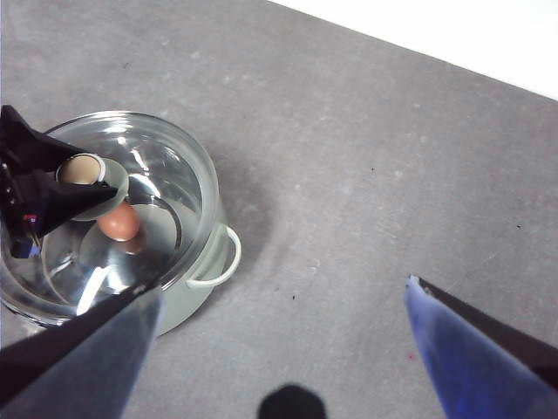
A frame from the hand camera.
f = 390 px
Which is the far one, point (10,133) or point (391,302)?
Point (391,302).
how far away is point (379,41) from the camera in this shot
75 cm.
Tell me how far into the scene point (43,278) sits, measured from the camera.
44 cm.
